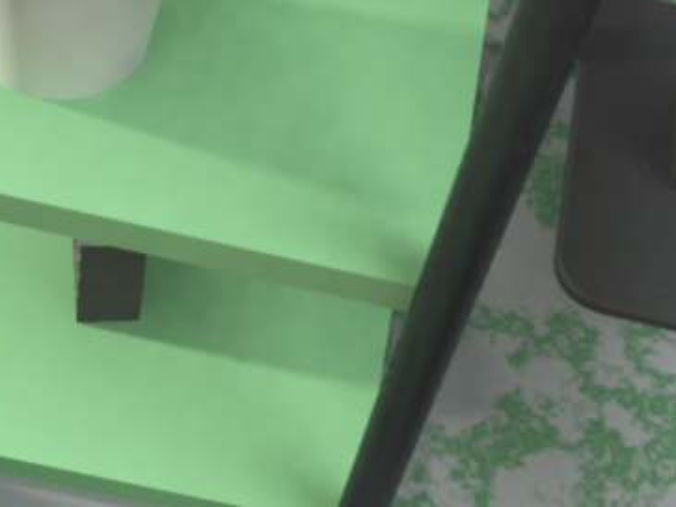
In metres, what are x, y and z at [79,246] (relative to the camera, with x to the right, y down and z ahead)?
(-0.109, -0.003, 0.689)

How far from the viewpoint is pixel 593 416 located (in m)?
0.76

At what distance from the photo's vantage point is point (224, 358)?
0.73 meters

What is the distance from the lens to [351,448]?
0.71 m

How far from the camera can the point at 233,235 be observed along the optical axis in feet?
1.77

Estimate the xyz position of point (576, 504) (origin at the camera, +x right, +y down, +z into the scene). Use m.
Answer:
(0.108, 0.114, 0.732)

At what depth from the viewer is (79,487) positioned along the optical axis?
2.287ft

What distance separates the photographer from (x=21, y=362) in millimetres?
711

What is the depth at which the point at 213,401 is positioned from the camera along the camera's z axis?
2.345 ft

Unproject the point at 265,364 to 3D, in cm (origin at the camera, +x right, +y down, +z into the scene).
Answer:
(-3.2, 5.0, 73.0)

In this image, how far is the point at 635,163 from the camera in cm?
84.0

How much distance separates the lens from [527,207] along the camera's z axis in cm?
82.5
